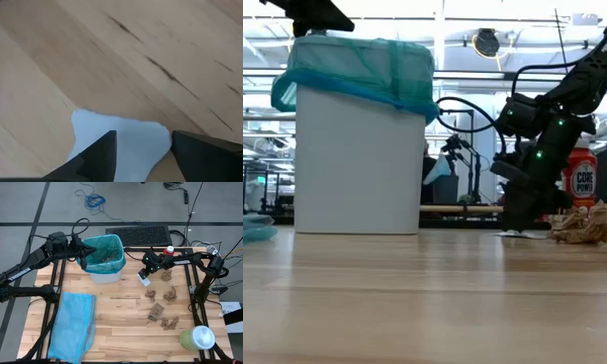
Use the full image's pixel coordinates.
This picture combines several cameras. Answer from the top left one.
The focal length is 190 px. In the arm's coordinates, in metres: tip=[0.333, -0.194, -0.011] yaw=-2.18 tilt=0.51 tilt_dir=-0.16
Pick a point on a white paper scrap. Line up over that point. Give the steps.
White paper scrap: at (135, 144)
Where the gripper would land: (145, 136)
Offset right in the image ≈ -0.005 m
Offset up in the image ≈ -0.003 m
Image right, in the arm's axes = (cos(yaw), sin(yaw)) = (cos(-2.18), sin(-2.18)) = (-0.572, -0.820)
Image up, in the arm's axes = (-sin(yaw), cos(yaw)) = (0.820, -0.572)
Move = offset right * image right + offset up * image up = -0.005 * (-0.572, -0.820) + (-0.003) * (0.820, -0.572) = (0.000, 0.006) m
New position = tip + move = (0.333, -0.194) + (0.000, 0.006) = (0.333, -0.188) m
Length of the move = sqrt(0.000^2 + 0.006^2) = 0.006 m
Lined up to begin with (within 0.02 m)? 0.006 < 0.02, so yes
